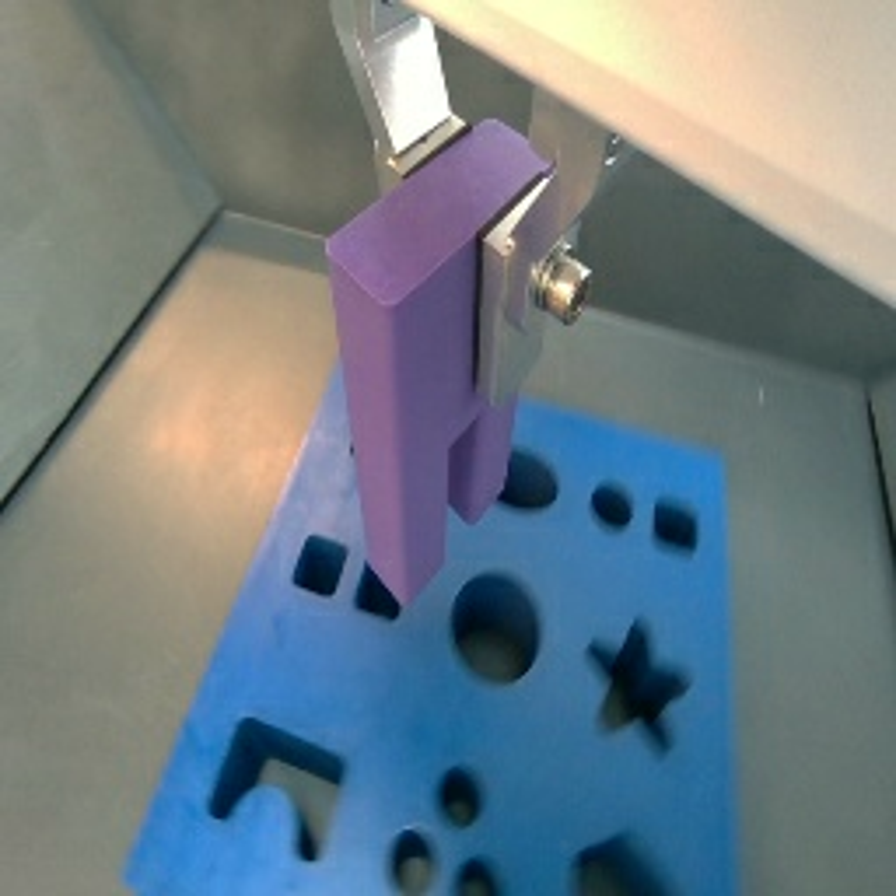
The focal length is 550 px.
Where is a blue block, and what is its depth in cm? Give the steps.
Location: (551, 715)
Opposite edges: (222, 635), (729, 635)
Apparent size = 729 - 222 = 507 px
Real size ~ 23.8 cm
Distance from the camera = focal length * real size / apparent size = 550 * 23.8 / 507 = 25.8 cm
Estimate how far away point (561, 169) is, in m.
0.11
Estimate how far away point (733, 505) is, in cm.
35.1
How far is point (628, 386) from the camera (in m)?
0.40
